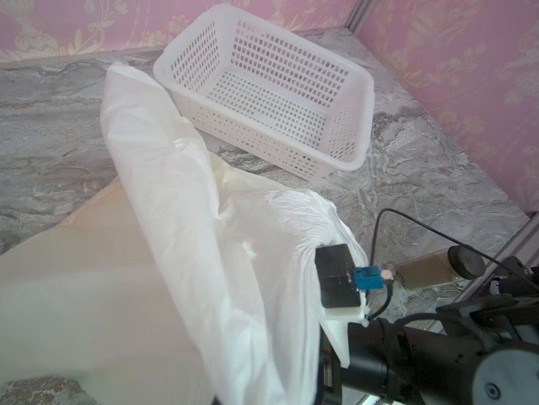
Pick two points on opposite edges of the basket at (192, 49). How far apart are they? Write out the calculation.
Real span ≈ 35.8 cm
Opposite edges: (168, 44), (370, 139)
Span in the image = sqrt((370 - 168)^2 + (139 - 44)^2) = 223 px
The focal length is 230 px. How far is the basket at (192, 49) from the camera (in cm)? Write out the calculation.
Depth = focal length * real span / span in the image = 230 * 35.8 / 223 = 36.9 cm
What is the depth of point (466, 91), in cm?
60.4
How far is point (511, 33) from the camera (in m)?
0.509
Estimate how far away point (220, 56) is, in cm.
50.0
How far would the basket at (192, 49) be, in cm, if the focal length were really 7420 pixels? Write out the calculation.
Depth = focal length * real span / span in the image = 7420 * 35.8 / 223 = 1191.2 cm
